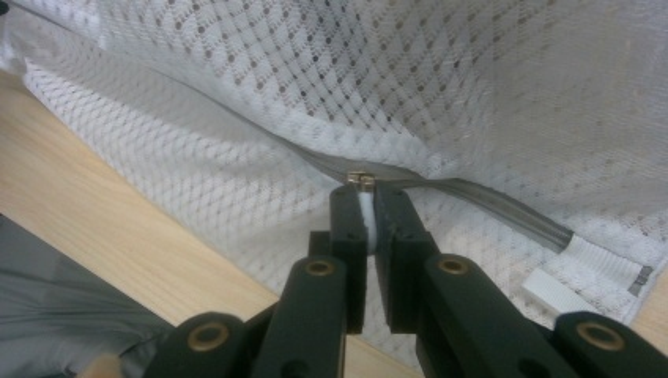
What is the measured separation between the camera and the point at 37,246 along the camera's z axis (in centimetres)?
25.2

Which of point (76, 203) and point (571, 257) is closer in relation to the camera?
point (571, 257)

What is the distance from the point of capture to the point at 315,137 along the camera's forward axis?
0.407ft

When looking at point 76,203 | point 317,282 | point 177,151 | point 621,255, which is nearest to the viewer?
point 317,282

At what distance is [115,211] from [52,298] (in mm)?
107

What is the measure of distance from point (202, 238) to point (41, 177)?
0.405 feet

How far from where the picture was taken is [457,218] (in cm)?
13.3

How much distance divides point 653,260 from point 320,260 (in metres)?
0.109

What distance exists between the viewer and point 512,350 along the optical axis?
0.049 metres

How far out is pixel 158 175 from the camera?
0.177 metres

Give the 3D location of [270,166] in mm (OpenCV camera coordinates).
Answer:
(-29, -11, 159)

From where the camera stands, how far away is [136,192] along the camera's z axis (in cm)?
19.7

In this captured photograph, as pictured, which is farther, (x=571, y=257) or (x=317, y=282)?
(x=571, y=257)

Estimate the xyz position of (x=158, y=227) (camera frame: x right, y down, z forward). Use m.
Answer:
(-0.097, 0.022, 0.189)

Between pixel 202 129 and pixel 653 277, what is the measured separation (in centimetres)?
18.6

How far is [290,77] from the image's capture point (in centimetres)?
12.9

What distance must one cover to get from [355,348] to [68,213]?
184mm

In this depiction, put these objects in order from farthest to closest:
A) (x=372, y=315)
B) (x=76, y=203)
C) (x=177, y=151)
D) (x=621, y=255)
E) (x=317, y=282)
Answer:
(x=76, y=203), (x=177, y=151), (x=372, y=315), (x=621, y=255), (x=317, y=282)

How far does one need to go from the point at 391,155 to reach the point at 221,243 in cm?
10.1

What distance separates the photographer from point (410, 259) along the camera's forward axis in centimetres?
7.4

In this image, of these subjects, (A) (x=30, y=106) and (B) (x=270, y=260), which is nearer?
(B) (x=270, y=260)

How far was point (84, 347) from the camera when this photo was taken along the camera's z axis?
0.208 metres

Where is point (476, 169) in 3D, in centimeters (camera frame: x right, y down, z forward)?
(5.2, -0.7, 12.5)
